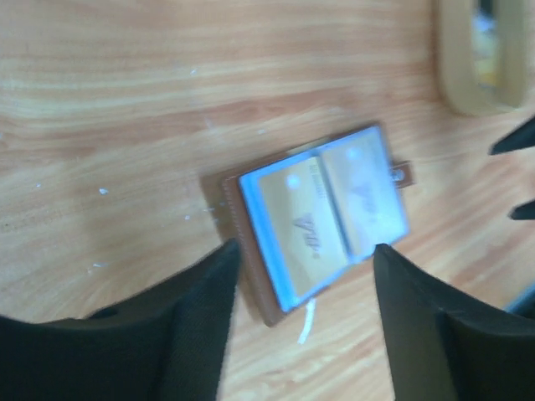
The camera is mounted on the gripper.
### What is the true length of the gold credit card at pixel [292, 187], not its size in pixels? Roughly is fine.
approx. 83 millimetres

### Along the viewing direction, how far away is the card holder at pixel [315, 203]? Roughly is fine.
approx. 255 millimetres

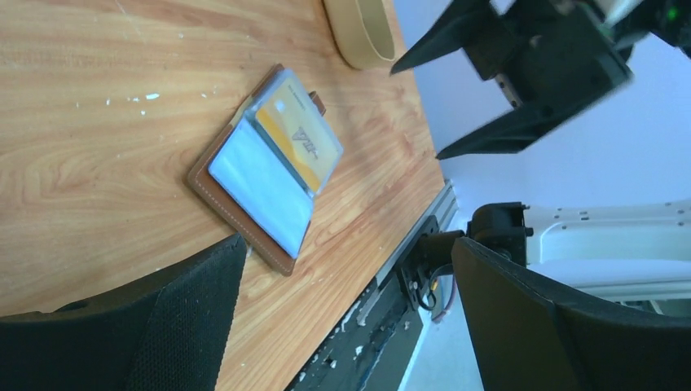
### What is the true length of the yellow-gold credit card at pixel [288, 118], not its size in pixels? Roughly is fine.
approx. 90 millimetres

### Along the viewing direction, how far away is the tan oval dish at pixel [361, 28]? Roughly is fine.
approx. 398 millimetres

